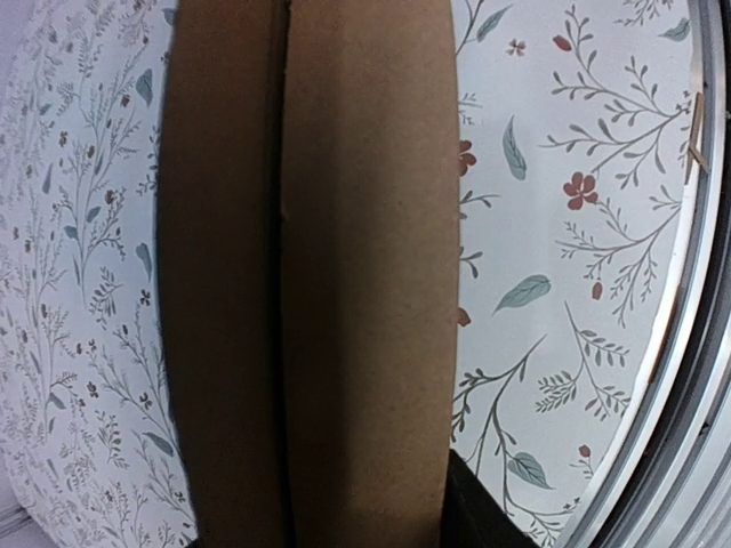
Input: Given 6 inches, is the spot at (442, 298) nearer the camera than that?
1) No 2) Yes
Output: 2) Yes
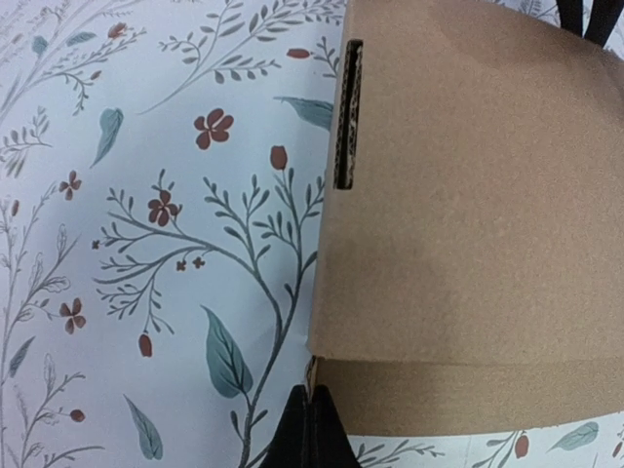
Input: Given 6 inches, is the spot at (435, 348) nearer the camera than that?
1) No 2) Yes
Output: 2) Yes
